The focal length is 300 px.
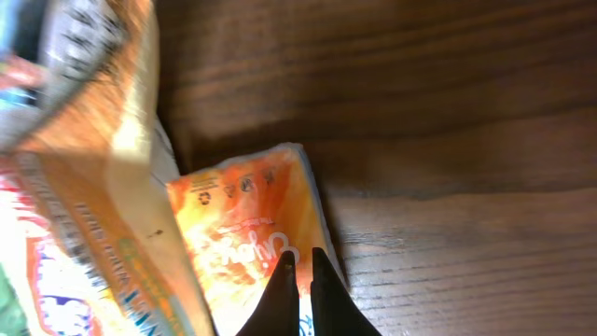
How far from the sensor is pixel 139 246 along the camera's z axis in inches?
4.07

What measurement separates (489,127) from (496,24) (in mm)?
38

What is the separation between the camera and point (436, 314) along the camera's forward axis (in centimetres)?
12.8

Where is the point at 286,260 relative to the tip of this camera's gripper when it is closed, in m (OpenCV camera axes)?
(-0.002, -0.008, -0.009)

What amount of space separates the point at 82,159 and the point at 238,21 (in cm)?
8.1

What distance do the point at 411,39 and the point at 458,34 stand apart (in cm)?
1.7

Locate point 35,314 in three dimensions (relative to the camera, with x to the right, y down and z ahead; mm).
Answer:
(-107, 61, 124)

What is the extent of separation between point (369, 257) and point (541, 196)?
71mm

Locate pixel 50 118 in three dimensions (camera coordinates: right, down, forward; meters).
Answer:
(-0.065, -0.013, 0.080)

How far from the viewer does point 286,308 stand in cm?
6.2

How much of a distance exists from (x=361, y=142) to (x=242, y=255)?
0.212 ft

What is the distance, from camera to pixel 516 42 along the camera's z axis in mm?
112

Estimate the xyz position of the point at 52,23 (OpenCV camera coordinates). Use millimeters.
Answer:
(-62, -36, 76)

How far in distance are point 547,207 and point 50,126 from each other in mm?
170

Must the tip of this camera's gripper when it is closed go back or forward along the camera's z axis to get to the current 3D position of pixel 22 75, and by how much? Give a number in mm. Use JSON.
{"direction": "back", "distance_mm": 20}

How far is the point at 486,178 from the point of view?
0.119 meters

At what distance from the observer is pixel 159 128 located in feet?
0.424

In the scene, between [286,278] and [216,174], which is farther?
[216,174]

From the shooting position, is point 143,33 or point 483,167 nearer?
point 143,33

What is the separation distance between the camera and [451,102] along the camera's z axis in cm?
11.8

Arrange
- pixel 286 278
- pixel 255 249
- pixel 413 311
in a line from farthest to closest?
pixel 413 311
pixel 255 249
pixel 286 278

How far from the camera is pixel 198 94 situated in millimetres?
134

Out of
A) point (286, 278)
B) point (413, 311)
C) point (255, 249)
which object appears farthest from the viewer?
point (413, 311)

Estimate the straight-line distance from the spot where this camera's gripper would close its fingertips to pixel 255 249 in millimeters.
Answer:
19

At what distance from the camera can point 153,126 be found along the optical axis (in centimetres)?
11.5

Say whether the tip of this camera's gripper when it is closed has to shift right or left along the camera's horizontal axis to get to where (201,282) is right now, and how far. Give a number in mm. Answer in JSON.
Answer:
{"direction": "left", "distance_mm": 35}

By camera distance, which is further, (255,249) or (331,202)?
(331,202)
